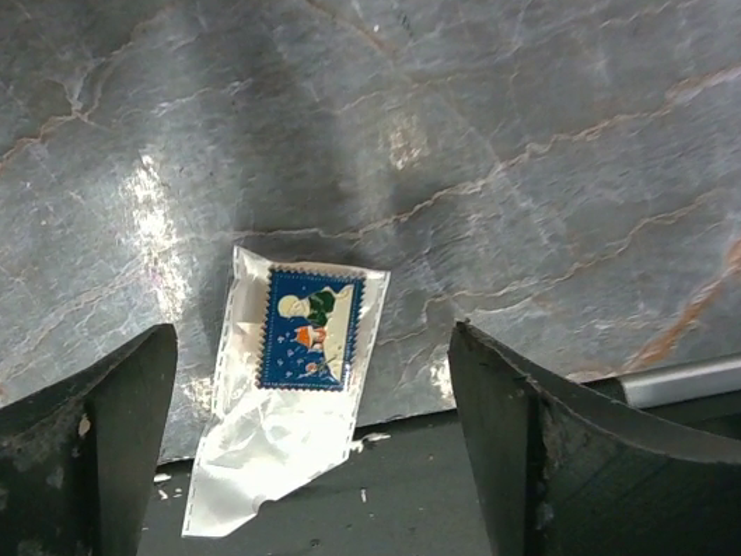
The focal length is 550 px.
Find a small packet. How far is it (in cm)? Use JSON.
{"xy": [301, 321], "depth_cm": 16.5}
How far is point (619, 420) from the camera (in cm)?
8.3
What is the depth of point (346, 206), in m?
0.163
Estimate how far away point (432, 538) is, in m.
0.189
